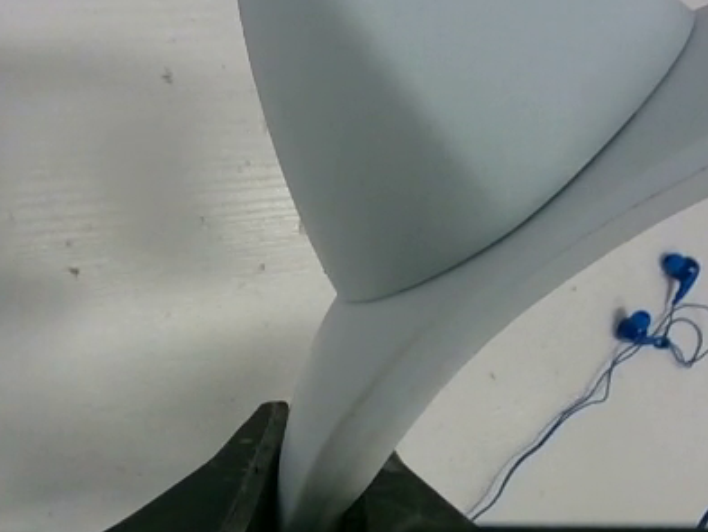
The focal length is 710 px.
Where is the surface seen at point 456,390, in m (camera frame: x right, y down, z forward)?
(0.053, 0.064, 0.361)

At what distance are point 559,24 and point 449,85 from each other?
0.013m

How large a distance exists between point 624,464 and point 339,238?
0.419 meters

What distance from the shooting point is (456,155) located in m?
0.072

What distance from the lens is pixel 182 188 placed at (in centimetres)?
27.6

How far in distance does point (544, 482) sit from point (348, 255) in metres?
0.363

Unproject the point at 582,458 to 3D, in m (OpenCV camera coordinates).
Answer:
(0.140, 0.118, 0.422)

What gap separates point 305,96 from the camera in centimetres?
8.5

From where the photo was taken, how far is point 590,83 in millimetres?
73

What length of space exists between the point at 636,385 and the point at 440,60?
1.362ft

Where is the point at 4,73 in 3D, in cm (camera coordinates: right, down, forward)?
(-11.7, -6.4, 24.0)

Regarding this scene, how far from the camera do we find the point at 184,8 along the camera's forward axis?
0.270m

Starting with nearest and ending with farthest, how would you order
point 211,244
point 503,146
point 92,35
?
point 503,146 < point 92,35 < point 211,244

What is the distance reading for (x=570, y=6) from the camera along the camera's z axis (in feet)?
0.248

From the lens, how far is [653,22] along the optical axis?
0.075 m

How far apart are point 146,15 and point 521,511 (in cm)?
32.0

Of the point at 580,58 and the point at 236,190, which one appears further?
the point at 236,190

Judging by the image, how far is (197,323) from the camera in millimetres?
284

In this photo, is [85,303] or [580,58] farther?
[85,303]

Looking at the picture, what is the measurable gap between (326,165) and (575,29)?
30 mm

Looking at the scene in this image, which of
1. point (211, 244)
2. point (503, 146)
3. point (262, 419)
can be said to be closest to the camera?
point (503, 146)

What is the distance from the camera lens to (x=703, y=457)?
19.34 inches

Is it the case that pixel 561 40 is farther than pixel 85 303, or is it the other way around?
pixel 85 303
